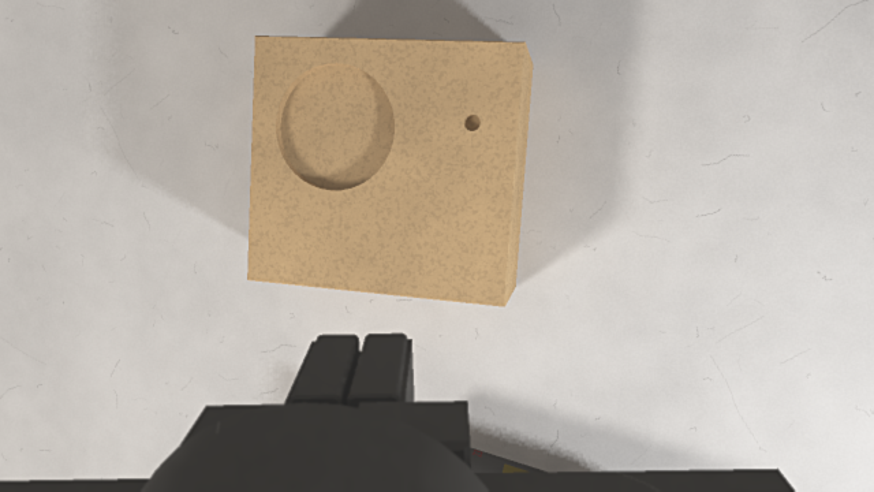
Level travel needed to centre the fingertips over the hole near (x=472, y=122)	67 millimetres
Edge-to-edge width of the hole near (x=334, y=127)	48 millimetres
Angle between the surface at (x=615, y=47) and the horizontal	0°
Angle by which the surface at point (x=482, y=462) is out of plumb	0°
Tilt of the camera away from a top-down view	13°
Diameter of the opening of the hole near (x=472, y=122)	6 millimetres
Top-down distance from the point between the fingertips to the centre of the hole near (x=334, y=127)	80 millimetres
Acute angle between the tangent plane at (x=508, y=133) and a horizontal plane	0°
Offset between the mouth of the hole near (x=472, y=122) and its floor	3 millimetres
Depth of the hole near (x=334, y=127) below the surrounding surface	4 millimetres
